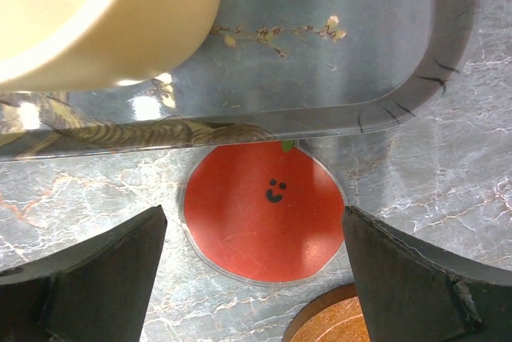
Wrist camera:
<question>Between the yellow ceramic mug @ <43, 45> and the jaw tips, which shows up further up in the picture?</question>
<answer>The yellow ceramic mug @ <43, 45> is further up in the picture.</answer>
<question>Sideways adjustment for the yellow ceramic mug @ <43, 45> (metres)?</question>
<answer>From here, 0.030 m left.</answer>
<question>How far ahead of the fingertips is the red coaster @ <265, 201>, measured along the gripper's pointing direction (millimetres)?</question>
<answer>About 6 mm.</answer>
